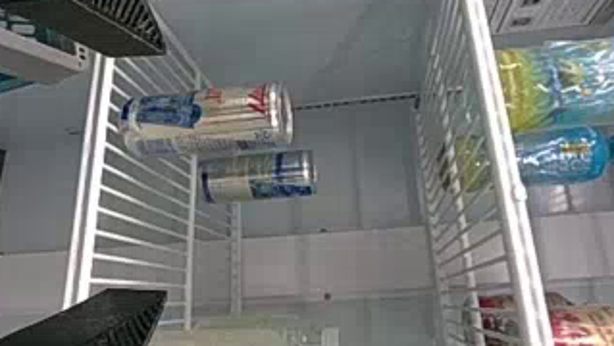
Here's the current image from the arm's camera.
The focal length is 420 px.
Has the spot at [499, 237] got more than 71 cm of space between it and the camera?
no
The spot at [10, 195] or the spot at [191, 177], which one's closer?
the spot at [191, 177]
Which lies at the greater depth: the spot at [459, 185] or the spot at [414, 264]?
the spot at [414, 264]
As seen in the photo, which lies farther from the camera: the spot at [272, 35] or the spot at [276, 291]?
the spot at [276, 291]
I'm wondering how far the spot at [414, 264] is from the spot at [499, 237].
11.8 cm
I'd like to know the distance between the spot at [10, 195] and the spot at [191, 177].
47.7 cm
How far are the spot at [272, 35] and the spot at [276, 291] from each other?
34.3 cm
